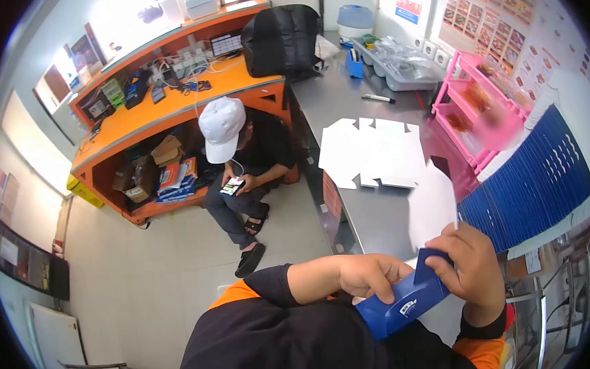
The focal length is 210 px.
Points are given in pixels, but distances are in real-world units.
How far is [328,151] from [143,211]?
1.594 metres

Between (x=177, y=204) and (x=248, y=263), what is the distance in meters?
0.715

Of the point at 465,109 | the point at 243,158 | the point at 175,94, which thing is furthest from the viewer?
the point at 243,158

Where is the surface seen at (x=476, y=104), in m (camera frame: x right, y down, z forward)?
(0.704, -0.318, 0.529)

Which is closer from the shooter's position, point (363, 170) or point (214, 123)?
point (363, 170)

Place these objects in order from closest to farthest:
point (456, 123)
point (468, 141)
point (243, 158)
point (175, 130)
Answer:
point (468, 141) < point (456, 123) < point (175, 130) < point (243, 158)

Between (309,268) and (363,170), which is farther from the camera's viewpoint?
(363,170)

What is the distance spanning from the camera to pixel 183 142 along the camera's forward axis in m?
1.503

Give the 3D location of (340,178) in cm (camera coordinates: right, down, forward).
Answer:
(12.9, -1.8, 58.7)

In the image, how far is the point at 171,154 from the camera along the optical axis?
141.7cm

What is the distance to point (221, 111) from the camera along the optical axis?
2.200ft

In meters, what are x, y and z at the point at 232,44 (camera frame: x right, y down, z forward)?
(-0.372, -0.827, 0.989)

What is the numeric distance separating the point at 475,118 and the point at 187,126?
176.1cm

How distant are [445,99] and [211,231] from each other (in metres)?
1.633

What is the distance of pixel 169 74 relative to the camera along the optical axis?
927 millimetres

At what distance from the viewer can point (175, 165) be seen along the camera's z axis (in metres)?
1.449

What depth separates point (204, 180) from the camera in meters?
1.435

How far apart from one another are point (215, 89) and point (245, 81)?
0.148 meters

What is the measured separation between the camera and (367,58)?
35.45 inches

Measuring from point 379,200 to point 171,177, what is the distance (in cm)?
146.1

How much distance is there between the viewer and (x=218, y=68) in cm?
96.5

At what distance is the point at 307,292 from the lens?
27.9 cm

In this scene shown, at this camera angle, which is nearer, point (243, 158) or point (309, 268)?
point (309, 268)
